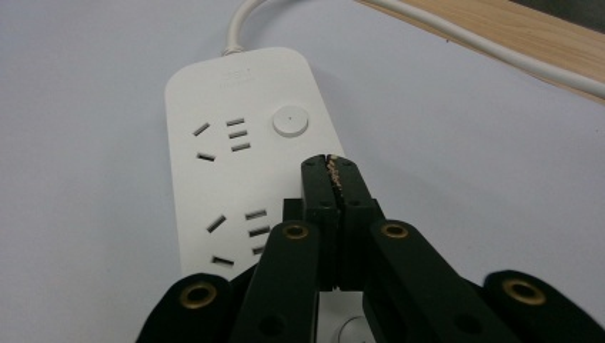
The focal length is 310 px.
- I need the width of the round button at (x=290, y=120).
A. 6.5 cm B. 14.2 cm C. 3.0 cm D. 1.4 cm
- D
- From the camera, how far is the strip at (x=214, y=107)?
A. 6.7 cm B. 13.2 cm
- B
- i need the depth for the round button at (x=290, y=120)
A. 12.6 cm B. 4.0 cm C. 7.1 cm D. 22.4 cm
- A
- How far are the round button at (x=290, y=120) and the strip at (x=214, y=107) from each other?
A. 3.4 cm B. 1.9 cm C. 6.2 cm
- A
